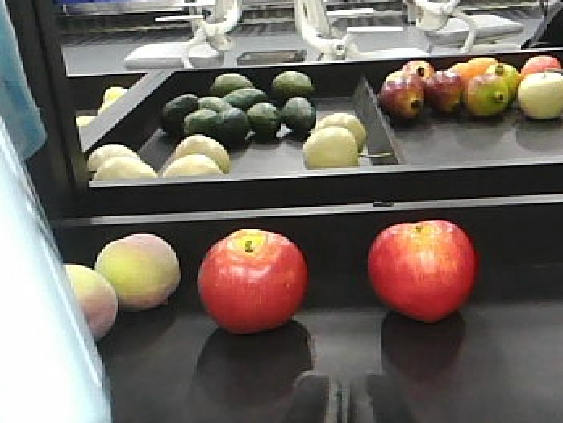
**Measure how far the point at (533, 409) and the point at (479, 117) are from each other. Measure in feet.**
around 2.8 ft

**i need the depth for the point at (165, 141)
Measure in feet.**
around 4.4 ft

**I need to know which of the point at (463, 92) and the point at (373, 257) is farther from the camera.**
the point at (463, 92)

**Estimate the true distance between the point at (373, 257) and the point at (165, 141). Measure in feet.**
around 2.3 ft

